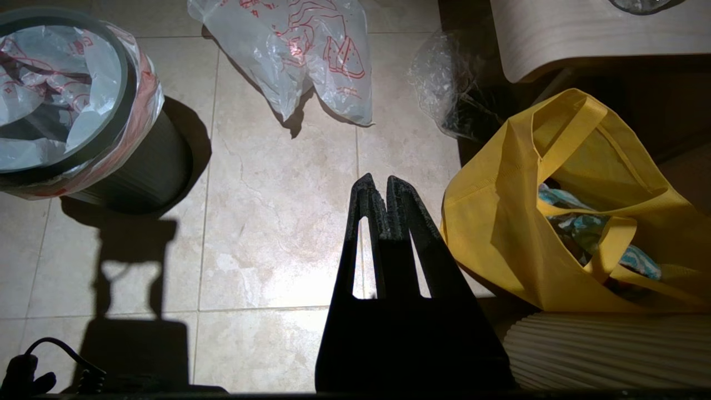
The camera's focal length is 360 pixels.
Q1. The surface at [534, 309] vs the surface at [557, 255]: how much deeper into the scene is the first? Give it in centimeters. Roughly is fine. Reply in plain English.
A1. Roughly 19 cm farther from the camera.

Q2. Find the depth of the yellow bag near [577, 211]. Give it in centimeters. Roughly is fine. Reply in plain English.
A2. That's 46 cm.

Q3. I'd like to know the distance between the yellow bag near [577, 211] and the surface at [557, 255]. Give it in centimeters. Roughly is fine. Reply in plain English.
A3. I get 6 cm.

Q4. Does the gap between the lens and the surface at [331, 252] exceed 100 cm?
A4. No

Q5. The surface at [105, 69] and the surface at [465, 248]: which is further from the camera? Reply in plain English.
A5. The surface at [465, 248].

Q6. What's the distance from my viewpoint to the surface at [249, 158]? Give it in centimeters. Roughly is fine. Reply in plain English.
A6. I'd say 74 cm.

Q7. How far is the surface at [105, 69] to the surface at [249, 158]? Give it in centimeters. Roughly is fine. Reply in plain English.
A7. About 30 cm.

